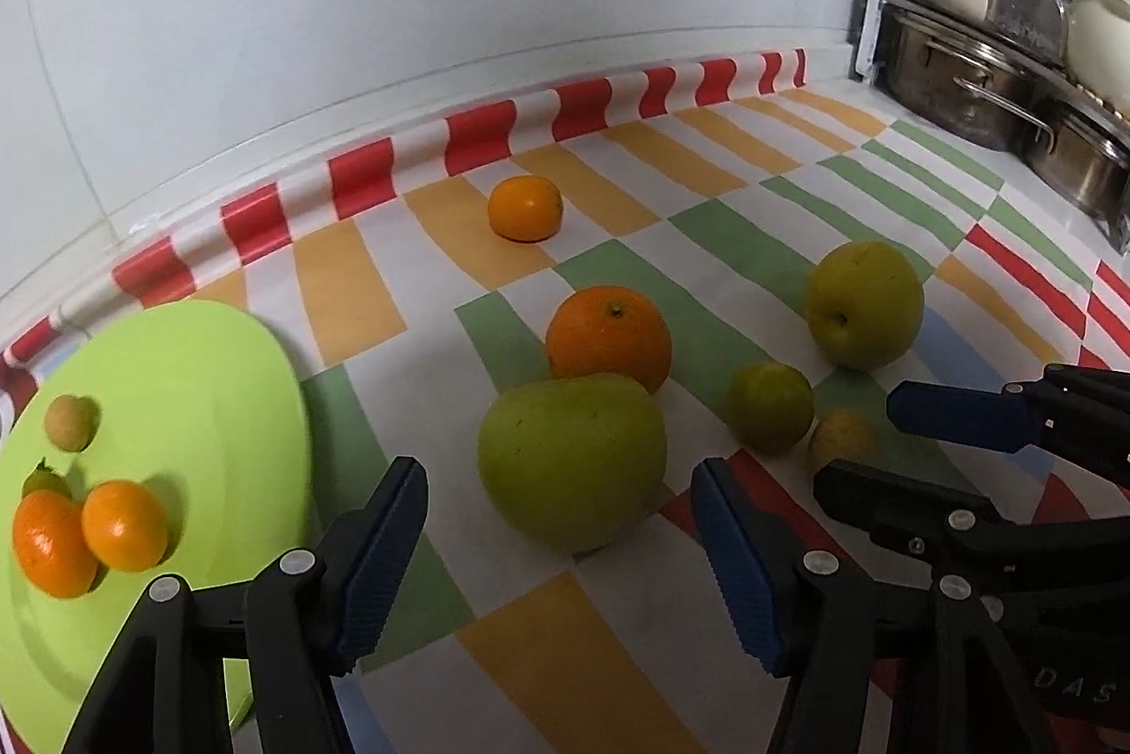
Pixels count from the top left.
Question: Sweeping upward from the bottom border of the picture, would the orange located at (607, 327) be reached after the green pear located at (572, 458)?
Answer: yes

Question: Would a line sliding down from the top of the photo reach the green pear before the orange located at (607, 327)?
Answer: no

